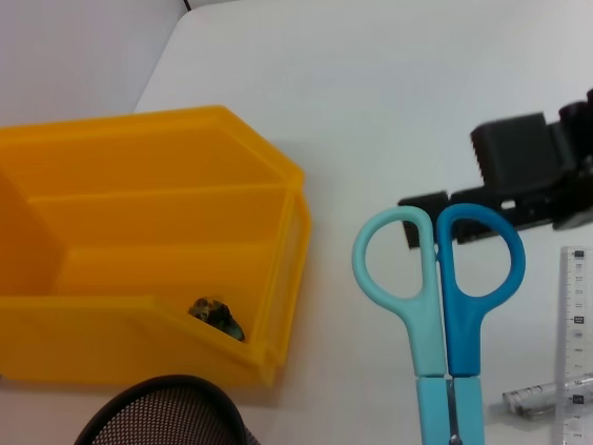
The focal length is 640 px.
<question>Which is the more faraway one, the spot at [404, 38] or the spot at [527, 436]?</question>
<answer>the spot at [404, 38]</answer>
<question>please estimate depth for the spot at [552, 298]
(in cm) Roughly is fine. Spell it out.</question>
<answer>thirty-eight centimetres</answer>
<question>How far is it from the spot at [527, 436] over to the spot at [408, 369]? (in cm) Roughly is fine. Spell it out.</question>
<answer>seven centimetres</answer>
<question>Looking at this photo, what's the depth of the spot at [522, 297]? (in cm) Roughly is fine. Spell it out.</question>
<answer>thirty-eight centimetres</answer>
